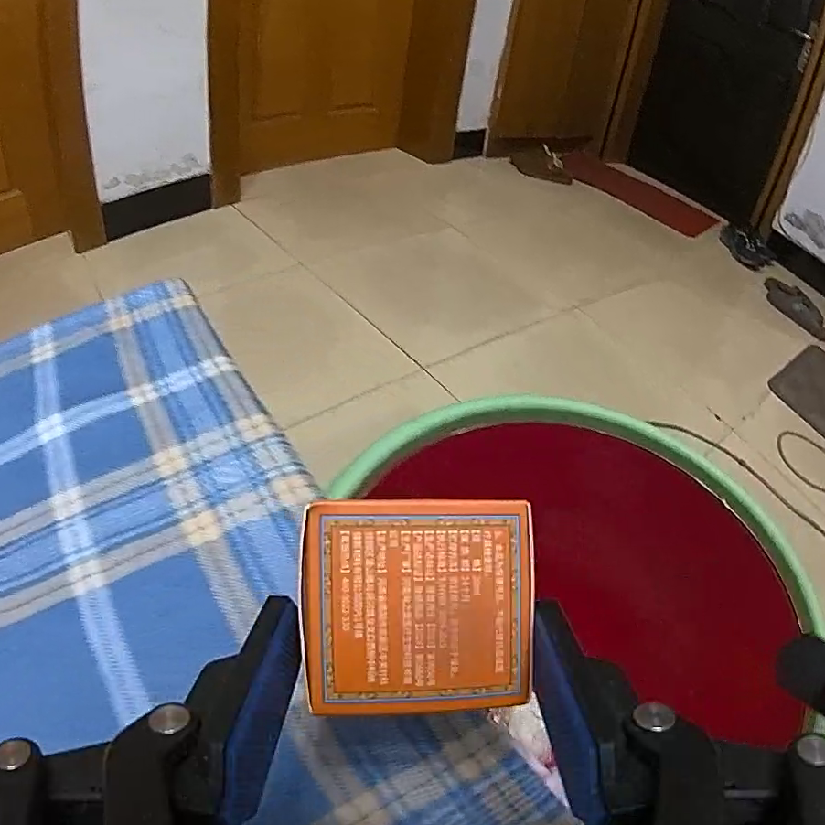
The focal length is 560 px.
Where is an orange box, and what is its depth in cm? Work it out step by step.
Location: (413, 594)
Edge pixels: (301, 608), (532, 606)
Span in pixels = √((532 − 301)² + (608 − 606)²) = 231 px
Real span ≈ 4.6 cm
Distance = focal length × real span ÷ span in pixels = 560 × 4.6 ÷ 231 = 11.2 cm
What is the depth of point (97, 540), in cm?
18.5
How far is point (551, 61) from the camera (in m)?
1.844
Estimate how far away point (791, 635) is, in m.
0.214
